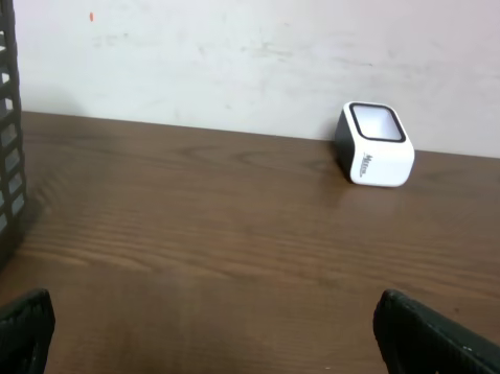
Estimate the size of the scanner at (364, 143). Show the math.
Real span ≈ 11.7 cm
Opposite edges: (333, 141), (413, 147)
Apparent span = sqrt((413 - 333)^2 + (147 - 141)^2) = 80 px
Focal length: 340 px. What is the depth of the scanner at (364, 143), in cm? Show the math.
Distance = focal length * real span / apparent span = 340 * 11.7 / 80 = 49.7 cm
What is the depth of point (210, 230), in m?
0.38
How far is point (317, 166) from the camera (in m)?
0.52
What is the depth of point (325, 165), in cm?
52.8
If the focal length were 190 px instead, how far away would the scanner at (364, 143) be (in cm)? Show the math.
Distance = focal length * real span / apparent span = 190 * 11.7 / 80 = 27.8 cm
